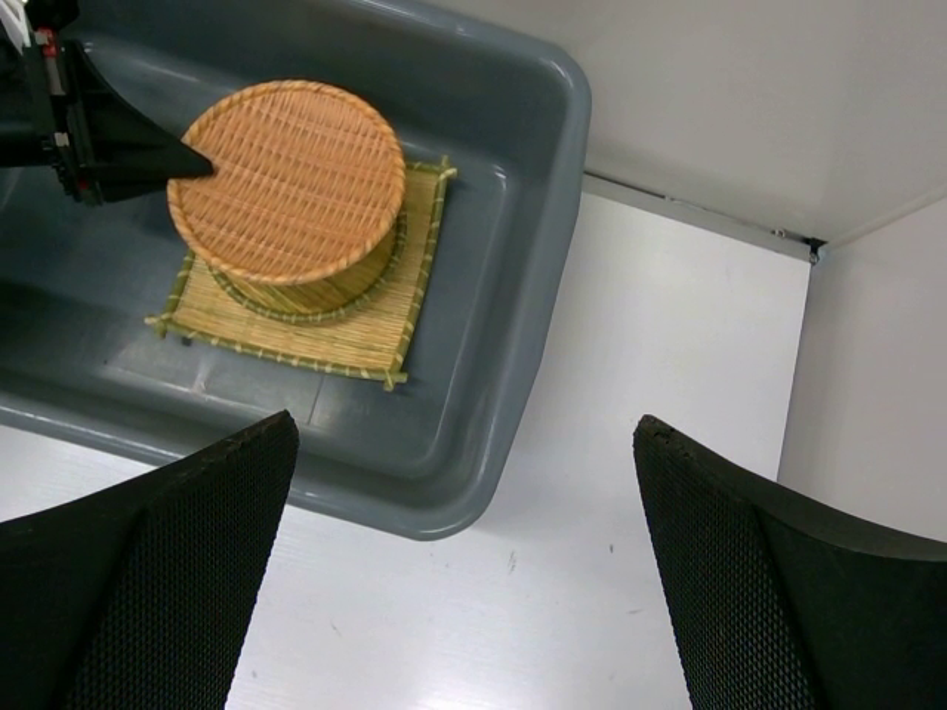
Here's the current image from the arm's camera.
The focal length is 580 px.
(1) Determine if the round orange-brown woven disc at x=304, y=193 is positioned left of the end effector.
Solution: Yes
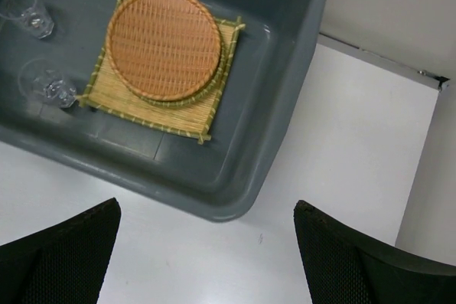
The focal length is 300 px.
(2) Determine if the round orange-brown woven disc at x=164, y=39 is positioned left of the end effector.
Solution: Yes
